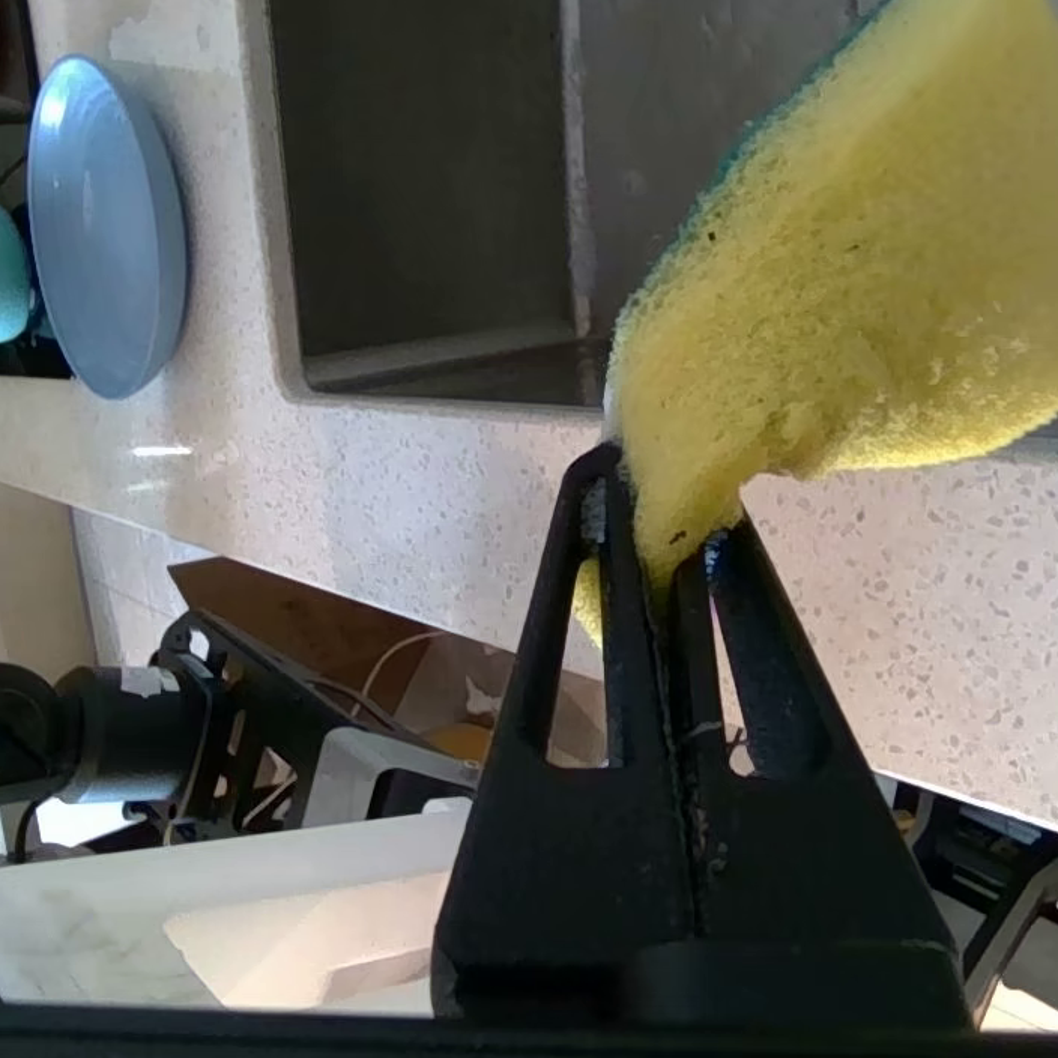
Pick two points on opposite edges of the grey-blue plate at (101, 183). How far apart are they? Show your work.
Actual span ≈ 19.3 cm
Opposite edges: (83, 57), (131, 393)
Apparent span = √((131 − 83)² + (393 − 57)²) = 339 px
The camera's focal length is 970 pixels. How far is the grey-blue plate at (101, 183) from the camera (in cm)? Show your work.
Distance = focal length × actual span ÷ apparent span = 970 × 19.3 ÷ 339 = 55.2 cm
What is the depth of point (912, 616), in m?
0.274
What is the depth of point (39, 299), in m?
0.729
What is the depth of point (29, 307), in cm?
72.9
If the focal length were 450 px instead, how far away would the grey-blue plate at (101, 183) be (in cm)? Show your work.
Distance = focal length × actual span ÷ apparent span = 450 × 19.3 ÷ 339 = 25.6 cm
